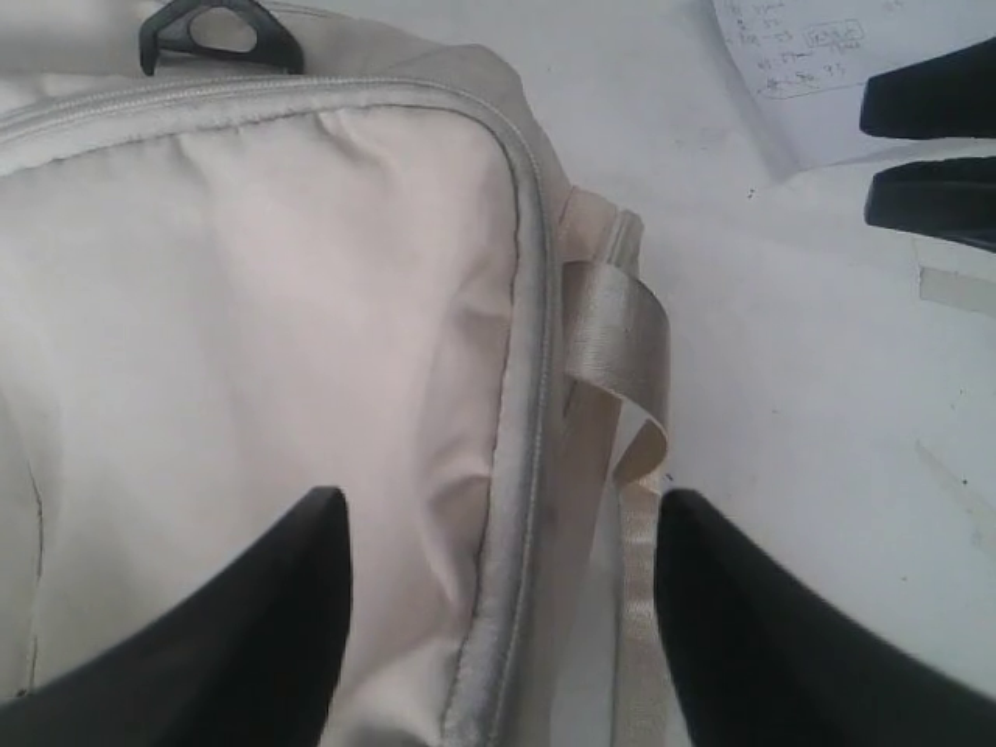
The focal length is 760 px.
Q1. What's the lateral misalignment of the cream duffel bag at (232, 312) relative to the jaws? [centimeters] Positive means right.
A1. -6.9

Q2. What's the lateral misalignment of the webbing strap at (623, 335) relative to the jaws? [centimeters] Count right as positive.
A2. 3.3

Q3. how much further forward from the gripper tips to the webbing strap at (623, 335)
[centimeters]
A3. 9.3

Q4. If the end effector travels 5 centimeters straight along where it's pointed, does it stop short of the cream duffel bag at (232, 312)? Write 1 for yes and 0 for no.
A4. 1

